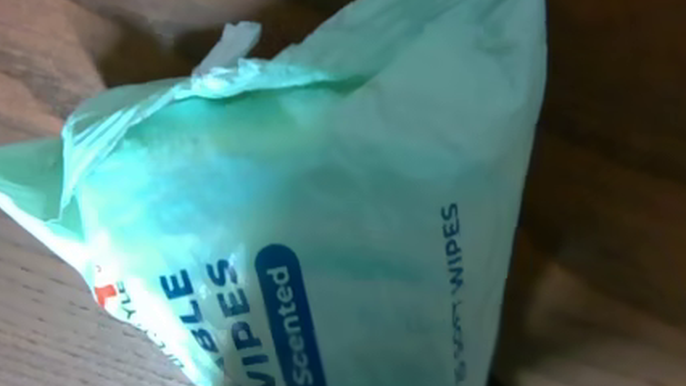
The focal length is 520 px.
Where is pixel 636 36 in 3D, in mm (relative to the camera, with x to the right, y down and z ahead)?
(39, -21, 69)

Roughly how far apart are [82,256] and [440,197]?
49 millimetres

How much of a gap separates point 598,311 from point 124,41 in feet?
0.288

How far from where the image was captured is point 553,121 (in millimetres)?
75

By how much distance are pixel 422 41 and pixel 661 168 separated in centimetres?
4.1

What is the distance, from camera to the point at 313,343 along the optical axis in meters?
0.064

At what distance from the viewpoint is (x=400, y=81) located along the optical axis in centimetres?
6.4

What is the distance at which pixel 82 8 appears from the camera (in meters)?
0.080

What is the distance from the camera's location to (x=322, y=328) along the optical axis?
6.4 cm

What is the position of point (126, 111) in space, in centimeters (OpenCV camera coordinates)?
(-2.8, -1.0, 6.8)

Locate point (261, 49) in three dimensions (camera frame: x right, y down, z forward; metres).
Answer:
(-0.012, -0.021, 0.078)

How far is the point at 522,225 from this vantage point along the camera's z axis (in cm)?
8.2

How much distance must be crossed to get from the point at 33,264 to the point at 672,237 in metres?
0.114

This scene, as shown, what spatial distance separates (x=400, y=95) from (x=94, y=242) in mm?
43

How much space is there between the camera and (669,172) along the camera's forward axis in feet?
0.247

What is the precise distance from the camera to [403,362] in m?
0.066

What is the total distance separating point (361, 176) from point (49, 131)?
5.9cm

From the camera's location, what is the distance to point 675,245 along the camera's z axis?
0.260 feet
